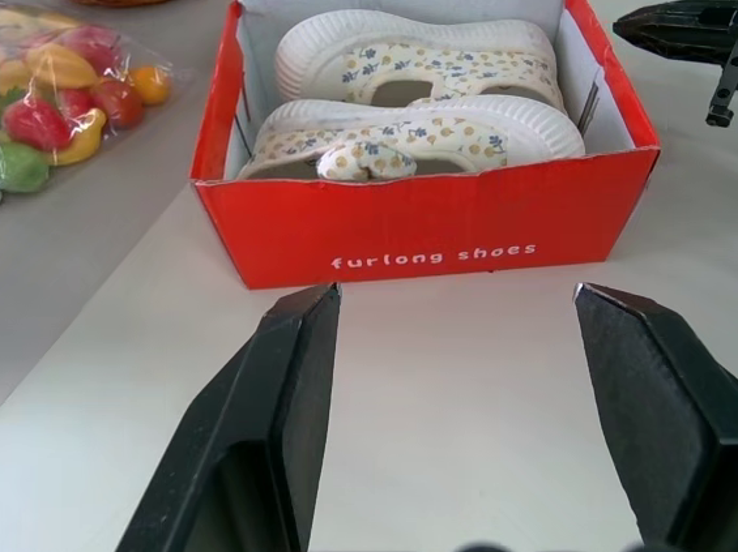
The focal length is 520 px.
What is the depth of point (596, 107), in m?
0.27
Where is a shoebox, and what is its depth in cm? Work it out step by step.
Pixel: (290, 234)
Edge pixels: (202, 124), (659, 143)
Apparent span = √((659 − 202)² + (143 − 124)²) = 457 px
Real span ≈ 20.0 cm
Distance = focal length × real span ÷ apparent span = 520 × 20.0 ÷ 457 = 22.8 cm
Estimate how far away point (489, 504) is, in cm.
21.5
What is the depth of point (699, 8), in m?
0.28
